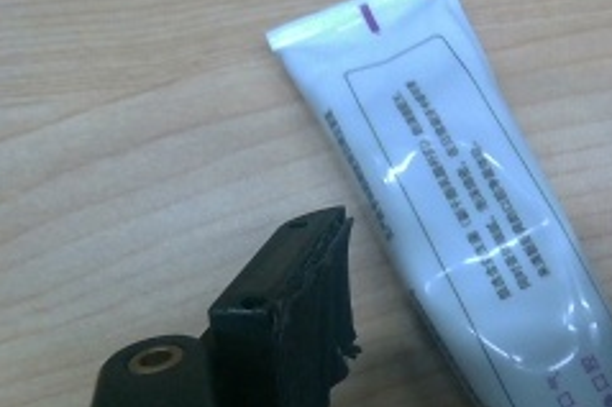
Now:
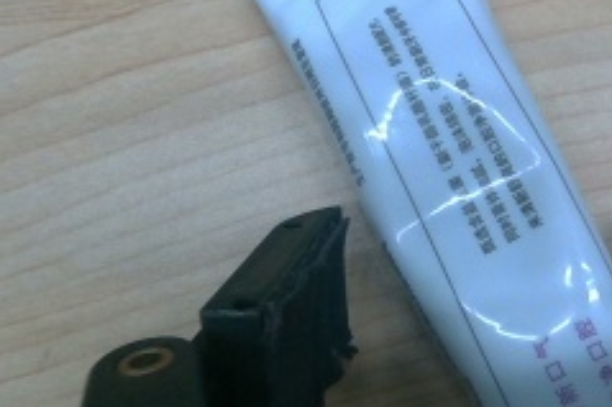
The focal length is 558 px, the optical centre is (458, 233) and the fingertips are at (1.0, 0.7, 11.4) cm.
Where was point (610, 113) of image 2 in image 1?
[601, 170]
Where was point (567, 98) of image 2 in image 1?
[563, 156]
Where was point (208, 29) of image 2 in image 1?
[244, 96]
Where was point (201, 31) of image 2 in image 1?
[237, 98]
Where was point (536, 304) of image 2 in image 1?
[547, 344]
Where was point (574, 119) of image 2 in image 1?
[570, 175]
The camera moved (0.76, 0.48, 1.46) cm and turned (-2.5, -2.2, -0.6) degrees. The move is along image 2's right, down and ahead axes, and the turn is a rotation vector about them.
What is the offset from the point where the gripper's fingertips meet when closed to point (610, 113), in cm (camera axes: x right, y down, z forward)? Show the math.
In image 1: (601, 170)
Lens distortion: small
Corrected for the turn = (601, 170) rotated by (2.5, 2.2, 0.6) degrees = (626, 146)
Parallax in y = 146 − 113 = 33 px
Pixels from centre = 146 − 233 = -87 px
Depth = (focal length × move down − pixels from centre × move ahead) ÷ parallax = (558 × 0.48 − (-87) × 1.46) ÷ 33 = (267.84 − (-127.02)) ÷ 33 = 394.86 ÷ 33 = 12.0 cm
Right of the camera = (x − centre x) × depth ÷ focal length = (610 − 458) × 12.0 ÷ 558 = 3.3 cm
Down from the camera = (y − centre y) × depth ÷ focal length = (113 − 233) × 12.0 ÷ 558 = -2.6 cm
Offset = (right, down, depth) − fingertips = (3.3, -2.6, 12.0) − (1.0, 0.7, 11.4) = (2.3, -3.3, 0.6) cm
If I closed now, would that point be between the fingertips? no
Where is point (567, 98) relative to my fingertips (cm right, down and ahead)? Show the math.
In image 1: (563, 156)
Lens distortion: small
Corrected for the turn = (563, 156) rotated by (2.5, 2.2, 0.6) degrees = (587, 132)
Parallax in y = 132 − 98 = 34 px
Pixels from centre = 132 − 233 = -101 px
Depth = (focal length × move down − pixels from centre × move ahead) ÷ parallax = (558 × 0.48 − (-101) × 1.46) ÷ 34 = (267.84 − (-147.46)) ÷ 34 = 415.3 ÷ 34 = 12.2 cm
Right of the camera = (x − centre x) × depth ÷ focal length = (567 − 458) × 12.2 ÷ 558 = 2.4 cm
Down from the camera = (y − centre y) × depth ÷ focal length = (98 − 233) × 12.2 ÷ 558 = -3.0 cm
Offset = (right, down, depth) − fingertips = (2.4, -3.0, 12.2) − (1.0, 0.7, 11.4) = (1.4, -3.7, 0.8) cm
If I closed now, would that point be between the fingertips? no
